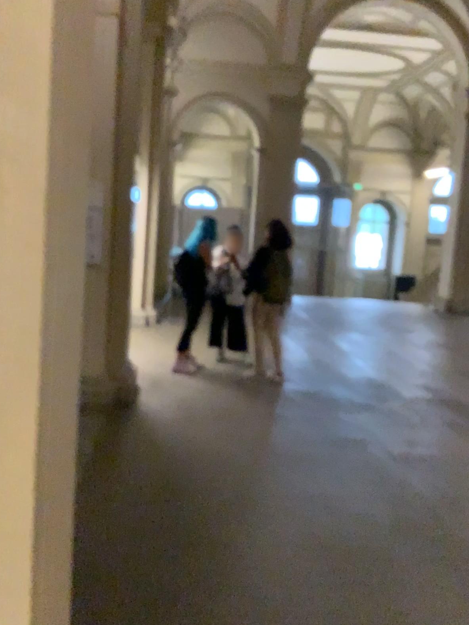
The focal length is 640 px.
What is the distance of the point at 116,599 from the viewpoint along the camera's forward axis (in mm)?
2654

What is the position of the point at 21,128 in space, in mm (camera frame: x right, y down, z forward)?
(-413, -357, 1237)

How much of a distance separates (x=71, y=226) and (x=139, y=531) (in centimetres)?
209

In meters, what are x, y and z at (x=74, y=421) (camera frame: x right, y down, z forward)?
(-0.45, 0.31, 1.82)

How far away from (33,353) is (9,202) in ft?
0.99

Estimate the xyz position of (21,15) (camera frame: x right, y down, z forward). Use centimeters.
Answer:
(-41, -57, 121)

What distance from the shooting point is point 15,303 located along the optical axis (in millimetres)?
1279

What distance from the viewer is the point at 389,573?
3003mm

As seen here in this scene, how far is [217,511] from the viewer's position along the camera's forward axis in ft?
11.6

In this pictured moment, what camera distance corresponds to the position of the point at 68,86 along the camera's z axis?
4.59ft

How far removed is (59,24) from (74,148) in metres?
0.32

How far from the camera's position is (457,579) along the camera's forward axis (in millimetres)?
2999

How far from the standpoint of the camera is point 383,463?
14.4 ft

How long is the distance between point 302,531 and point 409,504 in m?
0.79

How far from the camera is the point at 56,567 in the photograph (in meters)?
1.72

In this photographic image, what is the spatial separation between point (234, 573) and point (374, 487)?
1388 mm

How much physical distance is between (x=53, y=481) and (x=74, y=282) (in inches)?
20.0

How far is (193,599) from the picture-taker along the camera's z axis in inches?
106
